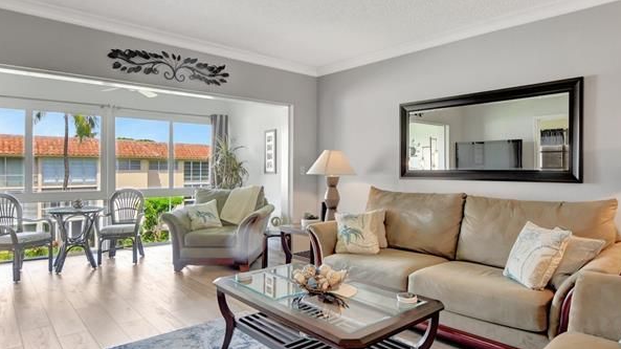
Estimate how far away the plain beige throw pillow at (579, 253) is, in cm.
249.2
